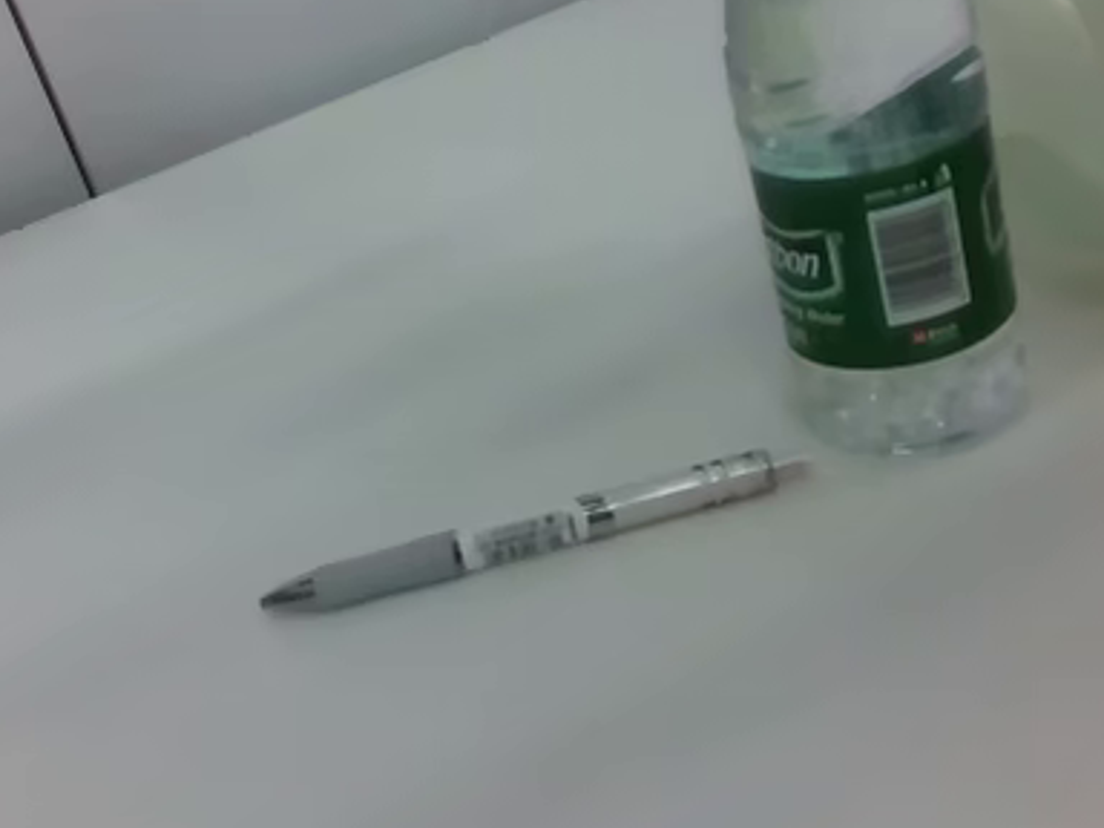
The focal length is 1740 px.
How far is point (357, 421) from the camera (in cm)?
55.5
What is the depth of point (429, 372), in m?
0.571
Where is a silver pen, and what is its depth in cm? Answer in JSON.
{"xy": [441, 556], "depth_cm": 45.5}
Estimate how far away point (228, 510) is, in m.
0.525
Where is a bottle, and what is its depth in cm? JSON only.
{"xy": [858, 79], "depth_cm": 40.3}
